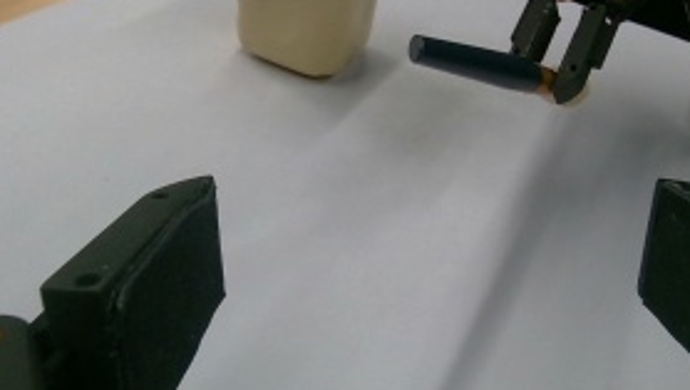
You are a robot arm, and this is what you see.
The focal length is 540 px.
I want the one farther from the camera, the brush @ [472, 60] or point [413, 130].
point [413, 130]

I want the one farther from the camera, point [658, 150] or point [400, 291].
point [658, 150]

I want the one farther from the camera, point [8, 115] or point [517, 331].
point [8, 115]

how far away is point [577, 366] from the camera in this shot
around 9.9 inches

please estimate depth for point [8, 234]
around 10.5 inches

Measure how far point [658, 150] and the brush @ [472, 60] are from each other.
around 10.6 inches

What is the direct line distance between point [413, 130] and point [517, 331]?
around 6.2 inches

